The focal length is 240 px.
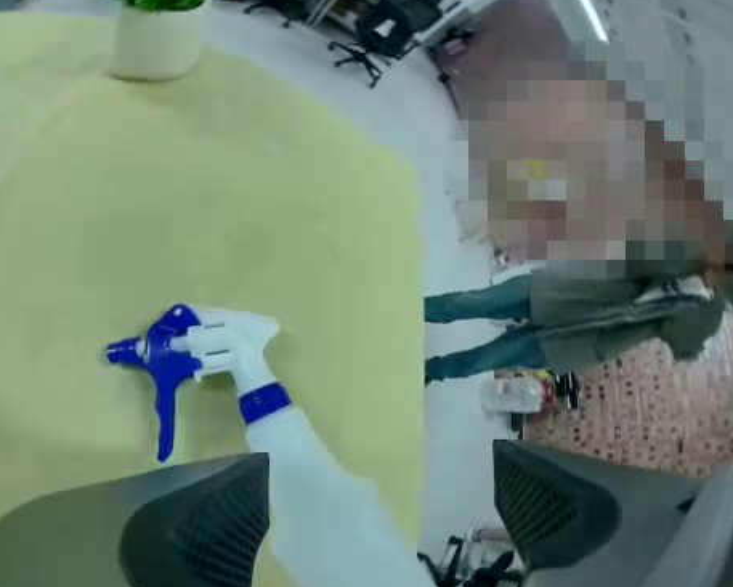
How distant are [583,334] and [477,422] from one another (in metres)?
1.245

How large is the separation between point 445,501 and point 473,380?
0.865m

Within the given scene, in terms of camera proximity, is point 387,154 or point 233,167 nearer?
point 233,167

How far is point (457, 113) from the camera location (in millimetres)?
3812

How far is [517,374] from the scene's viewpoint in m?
1.724

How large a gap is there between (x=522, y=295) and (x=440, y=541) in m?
1.525

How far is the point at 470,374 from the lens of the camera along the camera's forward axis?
0.985 meters

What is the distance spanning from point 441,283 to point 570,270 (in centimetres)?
106.4

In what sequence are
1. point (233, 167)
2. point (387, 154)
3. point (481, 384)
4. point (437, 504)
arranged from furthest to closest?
point (481, 384) > point (437, 504) > point (387, 154) > point (233, 167)

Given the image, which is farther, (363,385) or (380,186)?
(380,186)

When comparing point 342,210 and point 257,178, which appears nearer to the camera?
point 257,178

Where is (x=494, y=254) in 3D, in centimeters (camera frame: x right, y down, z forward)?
(144.6, -48.1, 256.3)

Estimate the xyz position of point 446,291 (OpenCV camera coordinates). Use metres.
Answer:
(0.593, -0.027, 1.746)

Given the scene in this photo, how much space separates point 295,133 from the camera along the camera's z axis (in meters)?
0.252

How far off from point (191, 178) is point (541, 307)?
92.0 cm

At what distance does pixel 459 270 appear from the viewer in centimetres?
196.6

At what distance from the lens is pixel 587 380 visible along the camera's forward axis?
1.504 m

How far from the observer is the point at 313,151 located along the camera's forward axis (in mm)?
261

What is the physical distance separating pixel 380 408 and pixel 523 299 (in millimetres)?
809

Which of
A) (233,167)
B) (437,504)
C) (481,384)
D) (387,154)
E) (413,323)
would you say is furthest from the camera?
(481,384)

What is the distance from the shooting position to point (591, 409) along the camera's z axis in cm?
139.7

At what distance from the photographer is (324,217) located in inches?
9.62

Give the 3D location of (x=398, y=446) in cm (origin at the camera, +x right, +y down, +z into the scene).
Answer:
(3.2, 15.9, 21.9)
